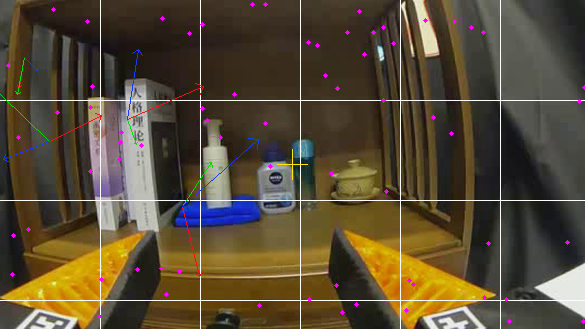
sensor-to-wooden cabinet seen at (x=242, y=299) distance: 38.1 centimetres
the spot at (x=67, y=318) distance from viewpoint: 7.4 centimetres
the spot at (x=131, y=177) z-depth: 50.9 centimetres
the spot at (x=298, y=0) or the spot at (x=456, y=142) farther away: the spot at (x=298, y=0)
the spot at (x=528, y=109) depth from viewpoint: 97.1 centimetres
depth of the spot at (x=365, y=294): 11.4 centimetres
